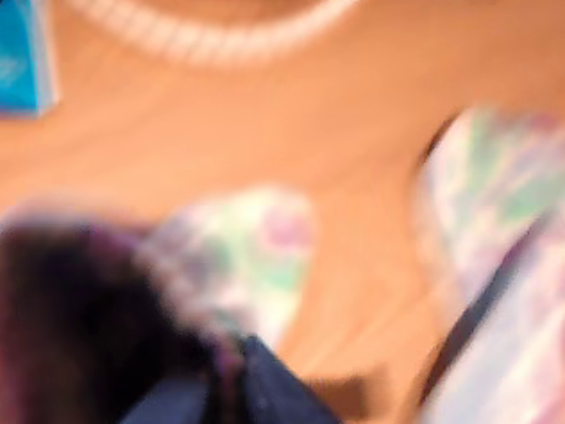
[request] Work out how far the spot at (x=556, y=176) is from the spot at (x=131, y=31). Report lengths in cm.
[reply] 22.7 centimeters
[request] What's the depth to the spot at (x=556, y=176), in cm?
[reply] 41.4 centimeters
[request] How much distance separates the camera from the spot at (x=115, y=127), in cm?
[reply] 39.6 centimeters
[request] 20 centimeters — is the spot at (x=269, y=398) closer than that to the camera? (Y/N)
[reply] Y
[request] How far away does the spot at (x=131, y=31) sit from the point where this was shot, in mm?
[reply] 419 millimeters
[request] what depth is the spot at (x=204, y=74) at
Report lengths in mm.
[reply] 414 millimeters
